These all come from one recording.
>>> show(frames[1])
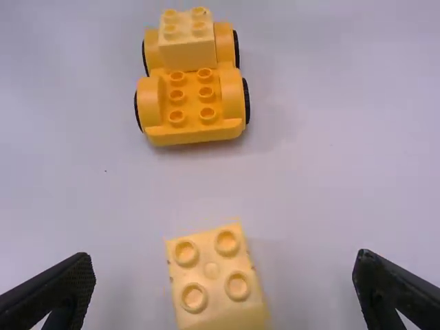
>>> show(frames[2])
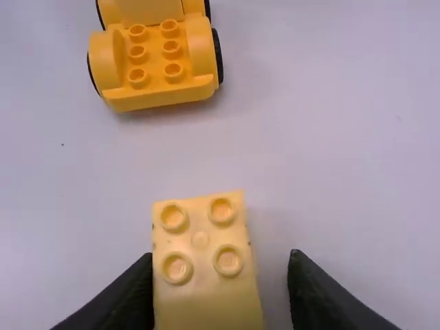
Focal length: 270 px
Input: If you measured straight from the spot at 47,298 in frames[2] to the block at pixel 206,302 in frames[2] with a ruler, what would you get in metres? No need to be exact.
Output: 0.06
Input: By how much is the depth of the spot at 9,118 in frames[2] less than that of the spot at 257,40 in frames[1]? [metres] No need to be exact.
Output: 0.07
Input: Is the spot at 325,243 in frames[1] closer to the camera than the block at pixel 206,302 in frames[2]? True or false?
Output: False
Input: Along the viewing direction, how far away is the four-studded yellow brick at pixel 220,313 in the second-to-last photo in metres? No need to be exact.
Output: 0.09
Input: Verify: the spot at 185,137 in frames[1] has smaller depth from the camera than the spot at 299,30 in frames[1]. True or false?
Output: True
